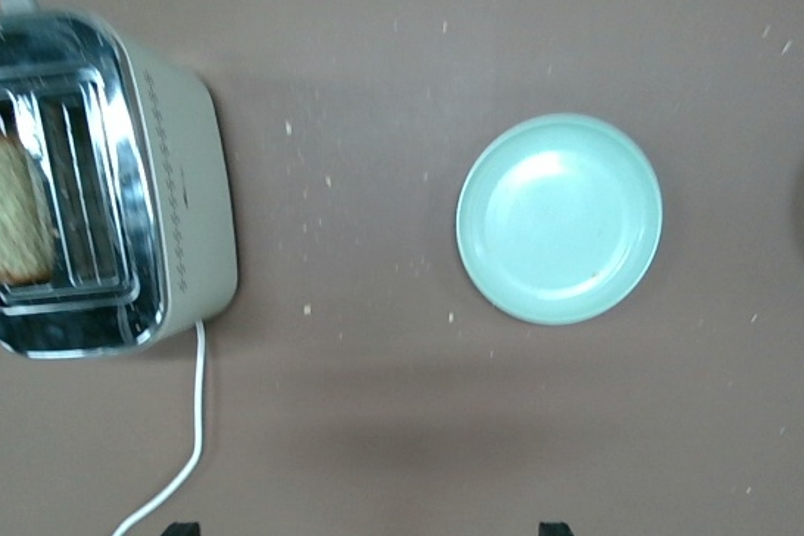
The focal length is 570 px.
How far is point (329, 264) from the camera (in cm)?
59.5
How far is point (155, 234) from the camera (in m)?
0.42
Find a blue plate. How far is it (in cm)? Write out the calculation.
Position in the image: (558, 215)
Edge pixels: (559, 115), (559, 323)
Size in pixels = 323 - 115 = 208 px
Actual size: about 20.1 cm
Depth = focal length * actual size / size in pixels = 570 * 20.1 / 208 = 55.1 cm
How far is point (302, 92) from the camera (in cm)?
56.4
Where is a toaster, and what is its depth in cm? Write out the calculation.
Position in the image: (117, 128)
Edge pixels: (43, 10), (132, 348)
Size in pixels = sqrt((132 - 43)^2 + (348 - 10)^2) = 350 px
Actual size: about 24.4 cm
Depth = focal length * actual size / size in pixels = 570 * 24.4 / 350 = 39.7 cm
